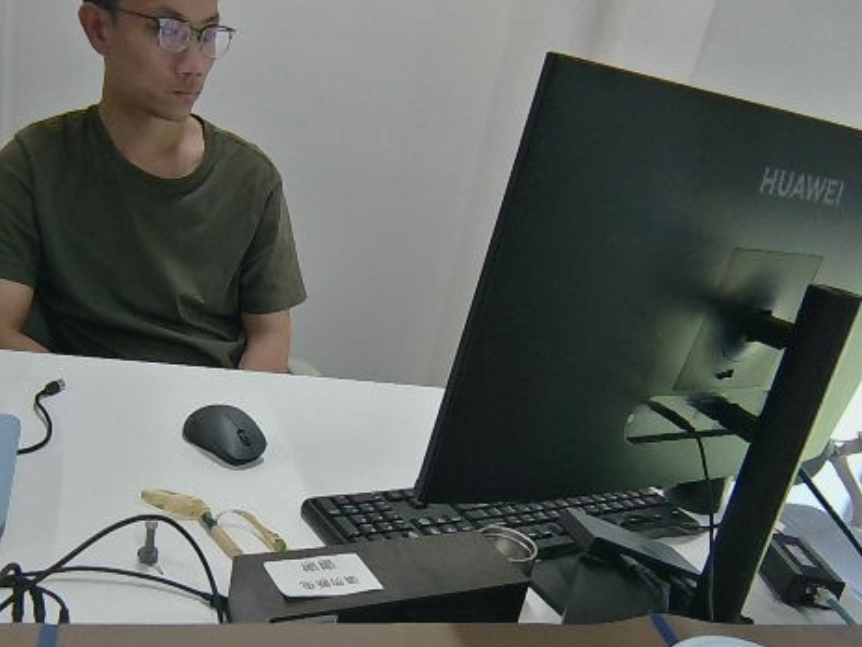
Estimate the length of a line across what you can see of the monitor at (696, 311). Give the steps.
True size: about 30.9 cm
Endpoints: (643, 486), (759, 105)
Size in pixels = sqrt((759 - 643)^2 + (486 - 105)^2) = 398 px
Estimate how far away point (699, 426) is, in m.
0.74
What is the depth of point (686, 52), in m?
1.75
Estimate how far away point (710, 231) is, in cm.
62.1
